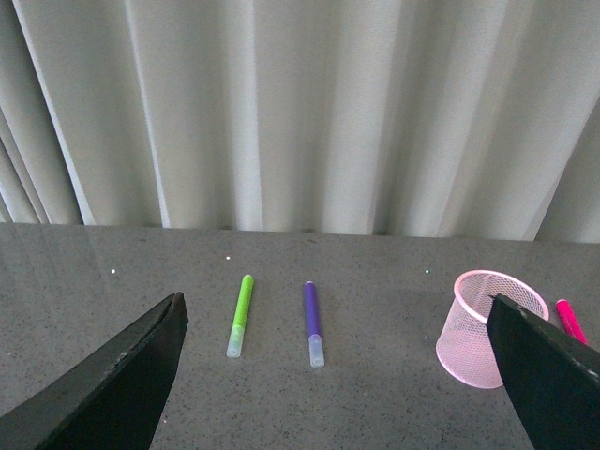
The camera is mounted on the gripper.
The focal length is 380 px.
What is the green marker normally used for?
It is normally used for writing, drawing or colouring.
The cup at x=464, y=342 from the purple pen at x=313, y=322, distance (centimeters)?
~17.3 centimetres
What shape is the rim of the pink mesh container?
Round, like a ring
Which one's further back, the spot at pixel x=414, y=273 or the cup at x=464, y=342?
The spot at pixel x=414, y=273
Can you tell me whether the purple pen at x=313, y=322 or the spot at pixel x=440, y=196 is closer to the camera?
The purple pen at x=313, y=322
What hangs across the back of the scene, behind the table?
It is a pale grey curtain hanging in folds.
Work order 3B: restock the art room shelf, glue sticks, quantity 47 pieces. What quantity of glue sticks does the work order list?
The work order lists 47 pieces.
